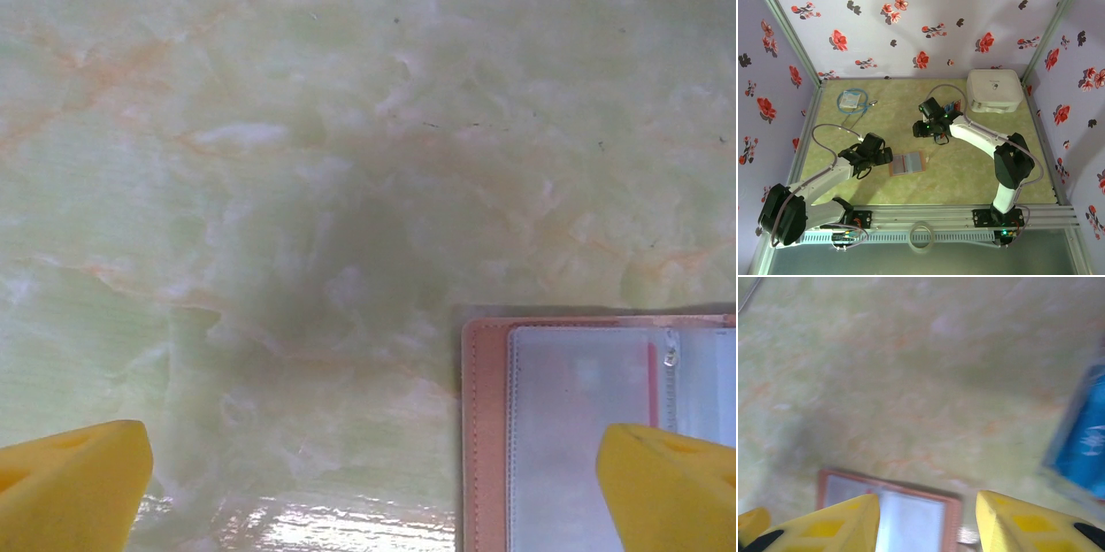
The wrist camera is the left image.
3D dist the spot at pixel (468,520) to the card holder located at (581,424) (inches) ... 2
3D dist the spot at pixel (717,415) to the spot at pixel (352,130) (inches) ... 7
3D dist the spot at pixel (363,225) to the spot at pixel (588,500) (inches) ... 5
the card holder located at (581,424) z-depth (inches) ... 6
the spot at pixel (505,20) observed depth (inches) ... 7
